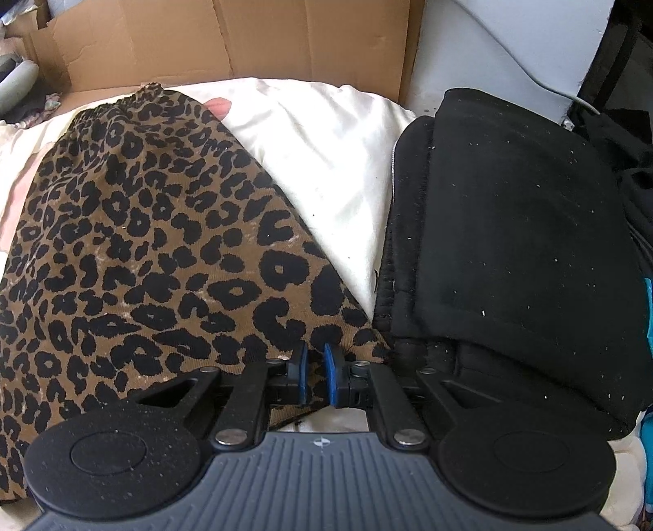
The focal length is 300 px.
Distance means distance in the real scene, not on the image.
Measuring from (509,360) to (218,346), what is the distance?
0.163m

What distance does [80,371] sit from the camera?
5.74 inches

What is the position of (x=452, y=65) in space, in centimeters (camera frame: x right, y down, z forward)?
(14.3, -23.3, 25.0)

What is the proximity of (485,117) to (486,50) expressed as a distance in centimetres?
9.7

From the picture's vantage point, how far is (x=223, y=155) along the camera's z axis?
0.775 feet

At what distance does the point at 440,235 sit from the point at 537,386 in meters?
0.107

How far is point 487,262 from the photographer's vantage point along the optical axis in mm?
158

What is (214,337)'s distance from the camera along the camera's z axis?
0.169 meters

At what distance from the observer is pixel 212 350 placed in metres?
0.165

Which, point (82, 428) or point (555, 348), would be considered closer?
point (82, 428)

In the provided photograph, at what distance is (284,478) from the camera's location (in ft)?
0.152

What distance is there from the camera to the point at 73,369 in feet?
0.475

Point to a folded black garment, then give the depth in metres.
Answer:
[510,245], 0.161 metres

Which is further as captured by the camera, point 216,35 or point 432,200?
point 216,35

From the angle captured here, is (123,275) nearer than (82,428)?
No

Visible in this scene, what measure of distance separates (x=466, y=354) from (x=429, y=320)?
0.089 feet

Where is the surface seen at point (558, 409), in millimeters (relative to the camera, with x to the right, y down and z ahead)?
(136, 75, 123)

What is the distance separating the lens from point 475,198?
0.179 metres
